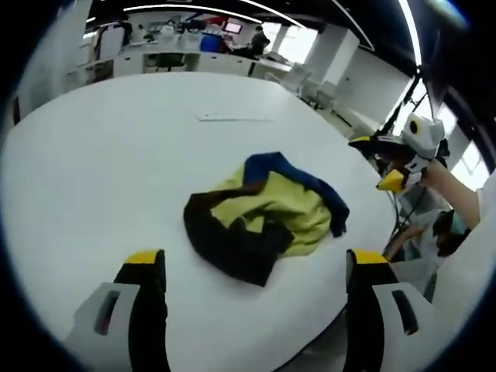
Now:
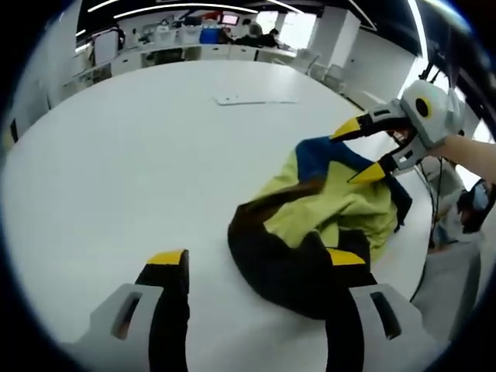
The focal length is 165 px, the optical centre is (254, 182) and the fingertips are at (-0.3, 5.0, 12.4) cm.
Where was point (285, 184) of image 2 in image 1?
[232, 186]
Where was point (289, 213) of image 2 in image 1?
[228, 205]
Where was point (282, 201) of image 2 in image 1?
[225, 197]
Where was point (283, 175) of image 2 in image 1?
[232, 179]
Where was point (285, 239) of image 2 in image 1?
[223, 222]
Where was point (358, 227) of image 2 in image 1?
[281, 222]
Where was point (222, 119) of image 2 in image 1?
[199, 134]
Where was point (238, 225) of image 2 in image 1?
[190, 208]
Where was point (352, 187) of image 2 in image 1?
[282, 192]
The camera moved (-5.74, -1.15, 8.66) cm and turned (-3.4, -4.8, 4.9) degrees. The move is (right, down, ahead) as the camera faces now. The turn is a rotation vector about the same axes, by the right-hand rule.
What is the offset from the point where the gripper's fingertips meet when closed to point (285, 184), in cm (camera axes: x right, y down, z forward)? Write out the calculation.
Same point in image 1: (232, 186)
Lens distortion: small
With the camera's turn undone = (232, 186) rotated by (3.4, 4.8, -4.9) degrees = (246, 177)
Shift in x = 246 − 285 = -39 px
Pixels from centre = 246 − 254 = -8 px
Depth = (focal length × move right − pixels from centre × move ahead) / shift = (165 × (-5.74) − (-8) × 8.66) / (-39) = (-947.1 − (-69.28)) / (-39) = -877.82 / (-39) = 22.5 cm
Right of the camera = (x − centre x) × depth / focal length = (285 − 254) × 22.5 / 165 = 4.2 cm
Down from the camera = (y − centre y) × depth / focal length = (184 − 182) × 22.5 / 165 = 0.3 cm
Offset = (right, down, depth) − fingertips = (4.2, 0.3, 22.5) − (-0.3, 5.0, 12.4) = (4.5, -4.7, 10.1) cm
Is that point where the fingertips would close? no
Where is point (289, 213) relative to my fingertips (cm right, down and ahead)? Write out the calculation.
Same point in image 1: (228, 205)
Lens distortion: small
With the camera's turn undone = (228, 205) rotated by (3.4, 4.8, -4.9) degrees = (244, 196)
Shift in x = 244 − 289 = -45 px
Pixels from centre = 244 − 254 = -10 px
Depth = (focal length × move right − pixels from centre × move ahead) / shift = (165 × (-5.74) − (-10) × 8.66) / (-45) = (-947.1 − (-86.6)) / (-45) = -860.5 / (-45) = 19.1 cm
Right of the camera = (x − centre x) × depth / focal length = (289 − 254) × 19.1 / 165 = 4.1 cm
Down from the camera = (y − centre y) × depth / focal length = (213 − 182) × 19.1 / 165 = 3.6 cm
Offset = (right, down, depth) − fingertips = (4.1, 3.6, 19.1) − (-0.3, 5.0, 12.4) = (4.4, -1.4, 6.7) cm
Is that point where the fingertips would close? no
